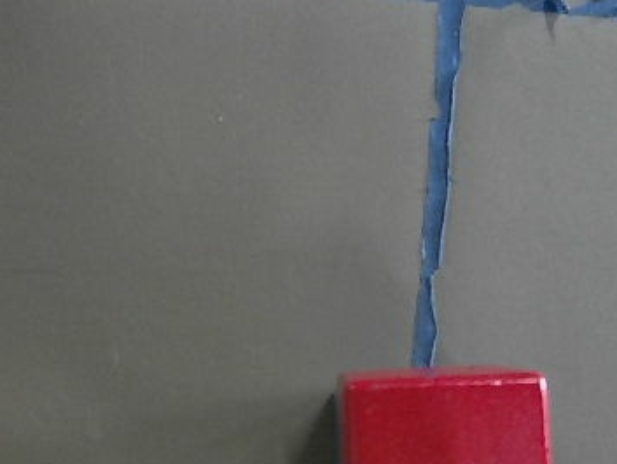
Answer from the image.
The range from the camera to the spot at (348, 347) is twenty-nine centimetres.
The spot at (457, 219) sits thirty centimetres from the camera.
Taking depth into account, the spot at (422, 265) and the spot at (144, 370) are eleven centimetres apart.
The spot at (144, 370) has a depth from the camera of twenty-nine centimetres.
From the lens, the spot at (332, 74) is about thirty centimetres away.
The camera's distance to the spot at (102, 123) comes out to thirty centimetres.
